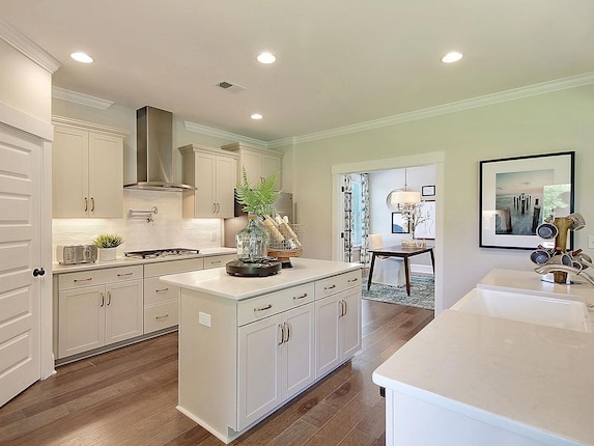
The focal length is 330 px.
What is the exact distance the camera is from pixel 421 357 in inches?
40.8

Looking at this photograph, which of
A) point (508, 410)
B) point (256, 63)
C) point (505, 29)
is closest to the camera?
point (508, 410)

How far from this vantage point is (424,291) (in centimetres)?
603

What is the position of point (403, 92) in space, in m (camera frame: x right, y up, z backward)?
(1.16, 1.42, -3.62)

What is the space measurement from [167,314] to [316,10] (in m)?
3.40

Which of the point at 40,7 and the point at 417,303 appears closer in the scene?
the point at 40,7

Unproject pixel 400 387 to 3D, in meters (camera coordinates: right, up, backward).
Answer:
(0.27, -0.43, -0.87)

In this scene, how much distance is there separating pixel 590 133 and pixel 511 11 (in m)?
1.89

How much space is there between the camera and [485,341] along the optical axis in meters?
1.18

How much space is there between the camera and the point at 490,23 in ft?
7.64

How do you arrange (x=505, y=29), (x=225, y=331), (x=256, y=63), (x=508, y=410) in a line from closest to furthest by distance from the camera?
(x=508, y=410)
(x=225, y=331)
(x=505, y=29)
(x=256, y=63)

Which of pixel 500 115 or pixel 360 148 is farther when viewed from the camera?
pixel 360 148

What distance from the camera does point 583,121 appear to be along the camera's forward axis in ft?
10.9

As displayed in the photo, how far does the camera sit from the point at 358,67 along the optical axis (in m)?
3.01

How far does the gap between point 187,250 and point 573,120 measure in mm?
4573

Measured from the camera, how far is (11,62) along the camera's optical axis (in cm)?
240

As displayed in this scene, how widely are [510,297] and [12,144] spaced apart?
357 cm

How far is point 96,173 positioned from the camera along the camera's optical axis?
3.51 metres

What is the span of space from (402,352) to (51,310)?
302cm

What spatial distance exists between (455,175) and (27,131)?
14.1ft

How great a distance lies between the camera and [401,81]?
3318mm

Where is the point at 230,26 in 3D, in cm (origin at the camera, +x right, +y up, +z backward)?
(-47, 140, -235)
